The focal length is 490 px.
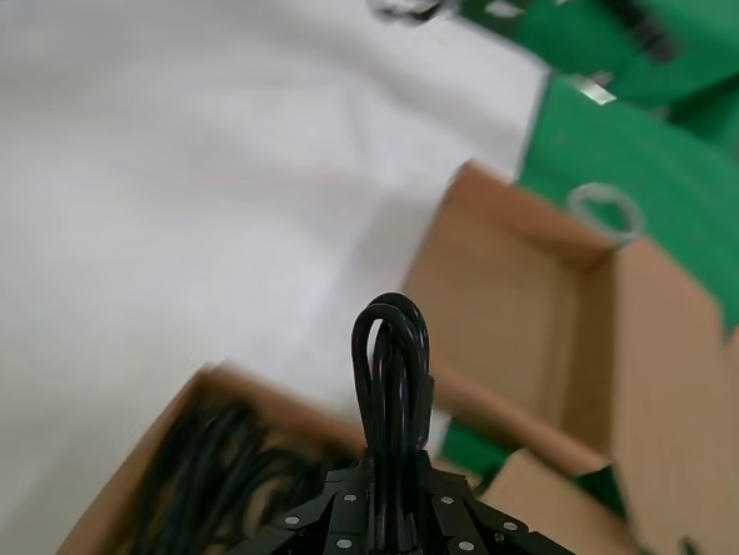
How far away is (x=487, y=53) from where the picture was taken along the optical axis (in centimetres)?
78.0

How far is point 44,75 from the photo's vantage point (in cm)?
47.0

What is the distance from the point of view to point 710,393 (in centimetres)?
46.5

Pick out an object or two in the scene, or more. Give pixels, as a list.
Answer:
- held cord (390, 394)

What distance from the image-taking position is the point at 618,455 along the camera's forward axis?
0.358 metres

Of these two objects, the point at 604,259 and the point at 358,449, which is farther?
the point at 604,259

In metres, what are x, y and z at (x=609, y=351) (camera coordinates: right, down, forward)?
(0.210, 0.065, 0.425)

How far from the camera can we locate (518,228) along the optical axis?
524 mm

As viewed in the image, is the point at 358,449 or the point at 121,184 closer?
the point at 358,449

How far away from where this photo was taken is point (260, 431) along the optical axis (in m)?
0.310

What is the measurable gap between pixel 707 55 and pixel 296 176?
127.4cm

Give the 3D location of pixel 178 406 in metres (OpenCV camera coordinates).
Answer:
(-0.112, 0.076, 0.285)

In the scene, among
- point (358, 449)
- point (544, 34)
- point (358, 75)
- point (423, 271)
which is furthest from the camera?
point (544, 34)

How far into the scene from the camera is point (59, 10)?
53.3cm

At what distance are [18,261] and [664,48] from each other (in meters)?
0.555

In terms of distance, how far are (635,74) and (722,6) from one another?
0.260m

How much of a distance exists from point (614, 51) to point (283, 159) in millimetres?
1191

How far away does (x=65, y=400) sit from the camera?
0.310 metres
